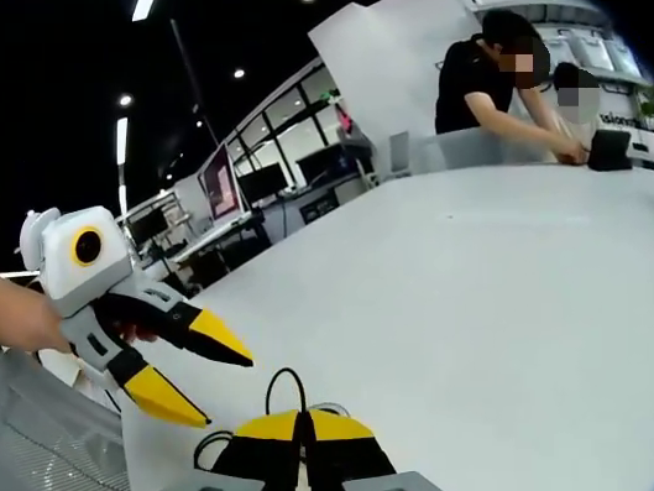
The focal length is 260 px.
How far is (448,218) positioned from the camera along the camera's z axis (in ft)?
1.366

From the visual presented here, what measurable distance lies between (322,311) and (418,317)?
0.118 m

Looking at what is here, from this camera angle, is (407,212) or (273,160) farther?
(273,160)

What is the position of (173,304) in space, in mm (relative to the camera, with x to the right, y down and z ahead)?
(-103, 38, 152)

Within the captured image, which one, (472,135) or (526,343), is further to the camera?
(472,135)

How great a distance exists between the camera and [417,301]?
24.7cm

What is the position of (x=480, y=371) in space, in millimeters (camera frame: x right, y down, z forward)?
(109, 82, 143)

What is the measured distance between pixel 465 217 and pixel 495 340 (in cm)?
27.9

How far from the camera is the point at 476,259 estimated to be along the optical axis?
272 mm

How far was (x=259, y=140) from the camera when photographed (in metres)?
4.098

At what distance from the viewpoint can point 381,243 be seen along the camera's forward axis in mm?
427

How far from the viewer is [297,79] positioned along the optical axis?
315.9 centimetres

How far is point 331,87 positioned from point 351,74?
1.180 meters

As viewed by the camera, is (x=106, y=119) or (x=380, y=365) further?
(x=106, y=119)

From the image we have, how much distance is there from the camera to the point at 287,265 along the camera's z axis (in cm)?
51.3

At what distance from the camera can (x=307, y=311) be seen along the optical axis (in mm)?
311

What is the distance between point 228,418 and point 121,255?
6.40 inches

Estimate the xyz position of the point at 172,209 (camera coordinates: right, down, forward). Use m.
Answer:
(-2.676, -0.704, 4.010)

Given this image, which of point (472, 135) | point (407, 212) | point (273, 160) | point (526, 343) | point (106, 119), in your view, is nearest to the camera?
point (526, 343)

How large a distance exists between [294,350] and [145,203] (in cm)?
491.6

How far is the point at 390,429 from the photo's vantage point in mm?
132

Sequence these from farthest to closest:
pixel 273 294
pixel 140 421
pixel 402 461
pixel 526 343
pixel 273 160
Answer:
pixel 273 160
pixel 273 294
pixel 140 421
pixel 526 343
pixel 402 461

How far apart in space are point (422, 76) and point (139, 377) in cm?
211.1
